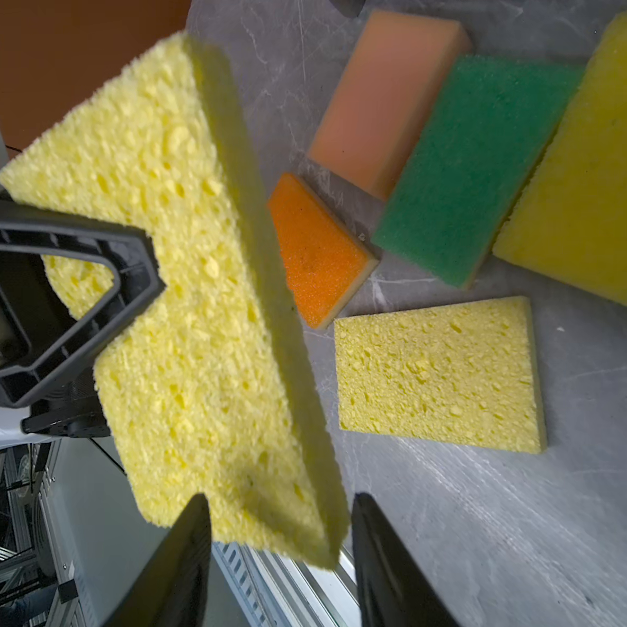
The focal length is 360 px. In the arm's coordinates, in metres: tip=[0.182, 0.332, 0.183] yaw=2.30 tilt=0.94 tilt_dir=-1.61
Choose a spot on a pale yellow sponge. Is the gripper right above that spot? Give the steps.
Pale yellow sponge: pixel (438, 378)
Where the gripper would land: (280, 509)
Gap right in the image ≈ -0.011 m, ignoring height (the point only appears right of the landing spot because of the viewpoint)
Gap up in the image ≈ 0.025 m
Image right, in the arm's axes = (cos(yaw), sin(yaw)) = (cos(2.30), sin(2.30)) = (-0.666, 0.746)
Image up, in the arm's axes = (-sin(yaw), cos(yaw)) = (-0.746, -0.666)
Move = gap right × image right + gap up × image up = -0.011 × (-0.666, 0.746) + 0.025 × (-0.746, -0.666) = (-0.011, -0.025) m
New position = tip + move = (0.182, 0.332) + (-0.011, -0.025) = (0.171, 0.307) m
Distance to move = √((-0.011)² + (-0.025)²) = 0.027 m
Lined up (within 0.02 m)? 0.027 ≥ 0.02, so no
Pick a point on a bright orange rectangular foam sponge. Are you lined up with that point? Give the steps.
Bright orange rectangular foam sponge: pixel (329, 266)
Where the gripper would land: (280, 509)
Gap right in the image ≈ -0.085 m, ignoring height (the point only appears right of the landing spot because of the viewpoint)
Gap up in the image ≈ 0.101 m
Image right, in the arm's axes = (cos(yaw), sin(yaw)) = (cos(2.30), sin(2.30)) = (-0.666, 0.746)
Image up, in the arm's axes = (-sin(yaw), cos(yaw)) = (-0.746, -0.666)
Move = gap right × image right + gap up × image up = -0.085 × (-0.666, 0.746) + 0.101 × (-0.746, -0.666) = (-0.019, -0.131) m
New position = tip + move = (0.182, 0.332) + (-0.019, -0.131) = (0.163, 0.201) m
Distance to move = √((-0.019)² + (-0.131)²) = 0.132 m
Lined up (within 0.02 m)? 0.132 ≥ 0.02, so no
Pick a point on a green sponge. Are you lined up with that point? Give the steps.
Green sponge: pixel (501, 102)
Where the gripper would land: (280, 509)
Gap right in the image ≈ 0.034 m
Gap up in the image ≈ 0.168 m
Image right, in the arm's axes = (cos(yaw), sin(yaw)) = (cos(2.30), sin(2.30)) = (-0.666, 0.746)
Image up, in the arm's axes = (-sin(yaw), cos(yaw)) = (-0.746, -0.666)
Move = gap right × image right + gap up × image up = 0.034 × (-0.666, 0.746) + 0.168 × (-0.746, -0.666) = (-0.148, -0.087) m
New position = tip + move = (0.182, 0.332) + (-0.148, -0.087) = (0.034, 0.245) m
Distance to move = √((-0.148)² + (-0.087)²) = 0.172 m
Lined up (within 0.02 m)? 0.172 ≥ 0.02, so no
